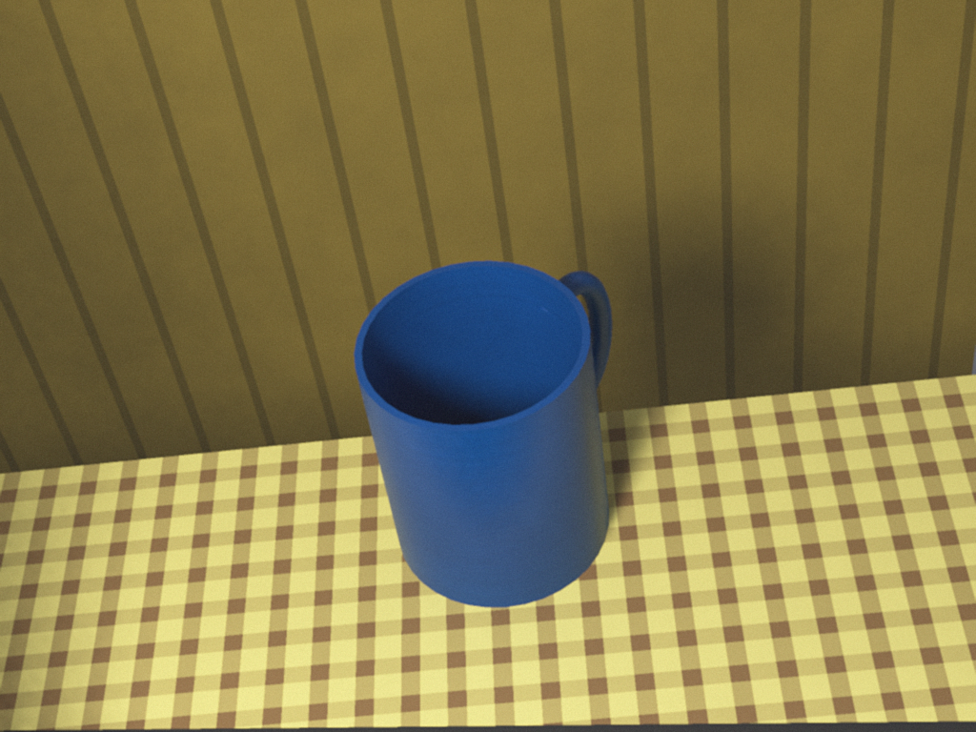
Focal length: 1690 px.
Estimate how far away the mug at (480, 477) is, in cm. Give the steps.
True size ≈ 14.2 cm
Opposite edges: (479, 606), (484, 261)
Apparent size = √((484 − 479)² + (606 − 261)²) = 345 px
Depth = focal length × true size / apparent size = 1690 × 14.2 / 345 = 69.6 cm
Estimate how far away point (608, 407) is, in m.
1.238
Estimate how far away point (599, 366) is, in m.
0.732
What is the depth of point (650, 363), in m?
1.207
